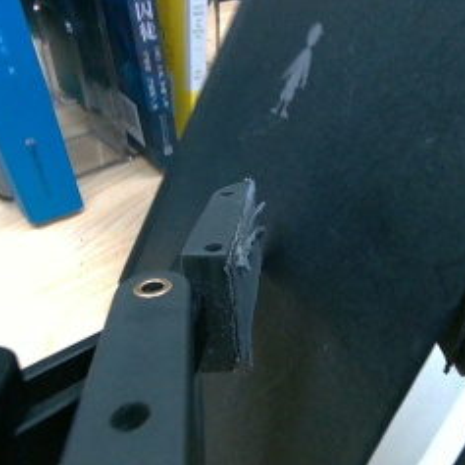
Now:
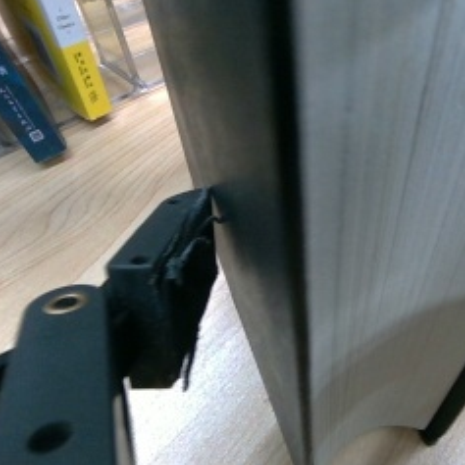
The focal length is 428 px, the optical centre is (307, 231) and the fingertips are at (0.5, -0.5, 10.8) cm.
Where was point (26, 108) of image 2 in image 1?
[169, 130]
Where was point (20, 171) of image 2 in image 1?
[142, 175]
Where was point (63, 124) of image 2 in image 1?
[178, 145]
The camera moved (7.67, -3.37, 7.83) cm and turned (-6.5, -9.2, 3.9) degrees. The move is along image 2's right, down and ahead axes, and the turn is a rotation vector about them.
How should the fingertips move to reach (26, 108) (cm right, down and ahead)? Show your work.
In image 1: (169, 130)
Lens distortion: small
Without the rotation = (169, 130) rotated by (6.5, 9.2, -3.9) degrees = (231, 90)
Parallax in x = 231 - 26 = 205 px
Pixels from centre = 231 - 307 = -76 px
Depth = (focal length × move right - pixels from centre × move ahead) / parallax = (428 × 7.67 - (-76) × 7.83) / 205 = (3282.76 - (-595.08)) / 205 = 3877.84 / 205 = 18.9 cm
Right of the camera ≈ -12.6 cm
Down from the camera ≈ -5.5 cm
From the fingertips = (right, down, depth) - fingertips = (-12.6, -5.5, 18.9) - (0.5, -0.5, 10.8) = (-13.1, -5.0, 8.1) cm
Would closing now pinch that exact spot? no
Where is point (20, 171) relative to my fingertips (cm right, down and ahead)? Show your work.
In image 1: (142, 175)
Lens distortion: small
Without the rotation = (142, 175) rotated by (6.5, 9.2, -3.9) degrees = (210, 137)
Parallax in x = 210 - 20 = 190 px
Pixels from centre = 210 - 307 = -97 px
Depth = (focal length × move right - pixels from centre × move ahead) / parallax = (428 × 7.67 - (-97) × 7.83) / 190 = (3282.76 - (-759.51)) / 190 = 4042.27 / 190 = 21.3 cm
Right of the camera ≈ -14.5 cm
Down from the camera ≈ -3.0 cm
From the fingertips = (right, down, depth) - fingertips = (-14.5, -3.0, 21.3) - (0.5, -0.5, 10.8) = (-15.0, -2.5, 10.5) cm
Would closing now pinch that exact spot? no
